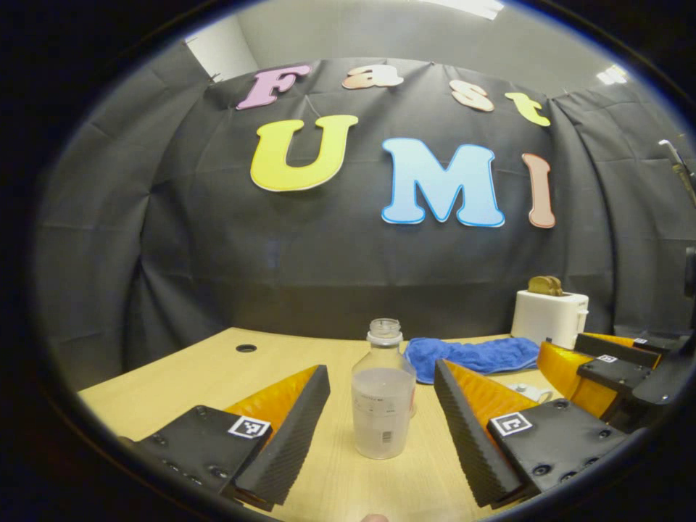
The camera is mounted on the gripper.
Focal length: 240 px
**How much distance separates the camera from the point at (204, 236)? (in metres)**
0.701 m

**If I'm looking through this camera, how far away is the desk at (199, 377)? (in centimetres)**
37.5 cm

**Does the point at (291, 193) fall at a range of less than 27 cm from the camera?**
no

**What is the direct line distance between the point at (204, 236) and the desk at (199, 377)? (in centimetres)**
53.1 cm

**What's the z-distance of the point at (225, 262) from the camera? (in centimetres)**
69.5 cm

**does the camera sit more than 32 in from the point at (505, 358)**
no

